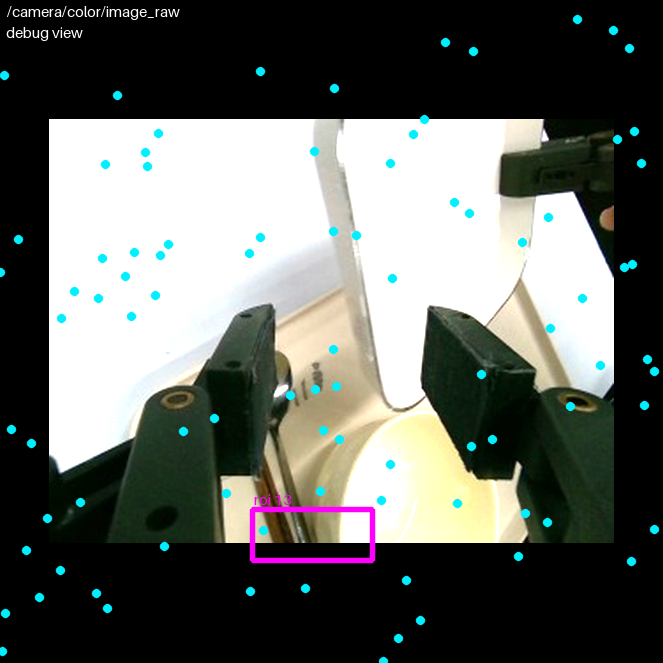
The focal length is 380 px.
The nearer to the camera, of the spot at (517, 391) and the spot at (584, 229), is the spot at (517, 391).
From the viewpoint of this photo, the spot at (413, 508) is 294 mm away.
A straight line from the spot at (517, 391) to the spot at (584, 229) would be 529 mm long.
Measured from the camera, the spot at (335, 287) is 283 mm away.
